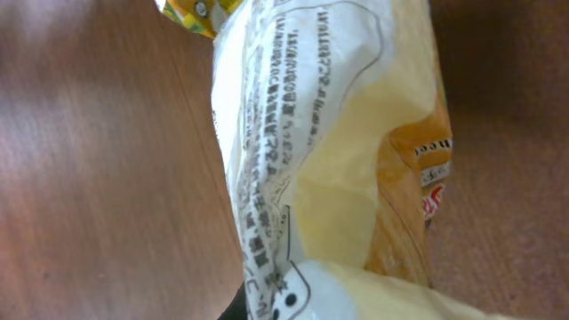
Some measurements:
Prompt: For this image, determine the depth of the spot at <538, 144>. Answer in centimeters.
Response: Looks like 15.9 cm.

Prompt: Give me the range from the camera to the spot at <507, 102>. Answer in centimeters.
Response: Looks like 16.4 cm.

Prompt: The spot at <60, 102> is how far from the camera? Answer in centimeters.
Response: 23.4 cm, roughly.

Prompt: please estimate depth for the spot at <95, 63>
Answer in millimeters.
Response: 228 mm from the camera.

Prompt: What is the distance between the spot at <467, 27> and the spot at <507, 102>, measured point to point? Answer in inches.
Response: They're about 2.0 in apart.

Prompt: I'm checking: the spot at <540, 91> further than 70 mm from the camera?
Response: Yes

